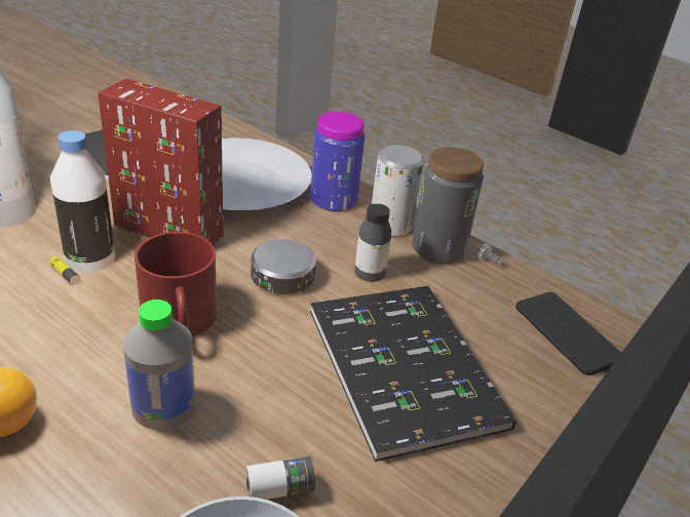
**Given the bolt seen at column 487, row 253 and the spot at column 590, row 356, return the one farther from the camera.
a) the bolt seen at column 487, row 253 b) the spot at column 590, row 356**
a

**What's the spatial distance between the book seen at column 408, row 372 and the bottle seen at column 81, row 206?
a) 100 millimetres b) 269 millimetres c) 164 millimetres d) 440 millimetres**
d

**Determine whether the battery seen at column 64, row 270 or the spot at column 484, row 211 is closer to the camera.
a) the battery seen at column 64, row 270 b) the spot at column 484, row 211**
a

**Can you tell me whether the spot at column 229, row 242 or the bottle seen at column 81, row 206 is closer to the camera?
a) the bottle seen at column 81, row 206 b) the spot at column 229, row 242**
a

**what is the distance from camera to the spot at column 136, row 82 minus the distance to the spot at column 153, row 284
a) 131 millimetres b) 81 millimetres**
a

